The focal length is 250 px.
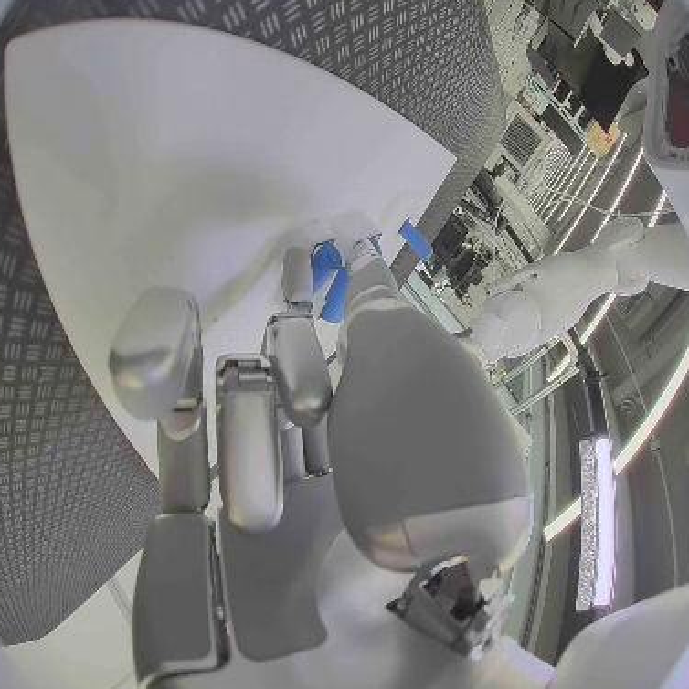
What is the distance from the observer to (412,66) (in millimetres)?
101

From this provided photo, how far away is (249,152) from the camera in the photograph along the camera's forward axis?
0.073 m

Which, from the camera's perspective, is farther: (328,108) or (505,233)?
(505,233)

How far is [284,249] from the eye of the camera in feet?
0.423

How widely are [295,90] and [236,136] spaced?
0.026m

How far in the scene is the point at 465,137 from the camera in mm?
256

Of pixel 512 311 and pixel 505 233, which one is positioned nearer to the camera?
pixel 512 311

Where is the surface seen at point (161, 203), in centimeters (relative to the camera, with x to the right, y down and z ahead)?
(-5.7, -3.4, 5.9)

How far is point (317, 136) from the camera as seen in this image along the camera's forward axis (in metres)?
0.092

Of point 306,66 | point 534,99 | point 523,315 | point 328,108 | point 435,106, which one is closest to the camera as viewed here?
point 306,66

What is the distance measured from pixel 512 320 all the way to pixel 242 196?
405 millimetres

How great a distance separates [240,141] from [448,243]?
1.792 m

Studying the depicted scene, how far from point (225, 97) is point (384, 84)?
0.292 ft

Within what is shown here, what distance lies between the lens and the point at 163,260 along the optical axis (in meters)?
0.072

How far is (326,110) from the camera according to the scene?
0.085 meters

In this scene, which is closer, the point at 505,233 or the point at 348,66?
the point at 348,66

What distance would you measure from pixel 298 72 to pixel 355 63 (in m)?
0.033

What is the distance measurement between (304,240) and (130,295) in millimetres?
92

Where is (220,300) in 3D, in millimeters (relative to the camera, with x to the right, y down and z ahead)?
(-62, -17, 113)

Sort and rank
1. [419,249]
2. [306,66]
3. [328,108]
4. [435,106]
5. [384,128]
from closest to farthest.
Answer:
1. [306,66]
2. [328,108]
3. [384,128]
4. [435,106]
5. [419,249]

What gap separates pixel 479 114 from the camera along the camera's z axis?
23.5cm

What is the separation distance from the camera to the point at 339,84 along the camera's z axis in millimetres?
80

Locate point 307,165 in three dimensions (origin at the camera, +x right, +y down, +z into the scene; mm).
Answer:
(-17, -66, 100)
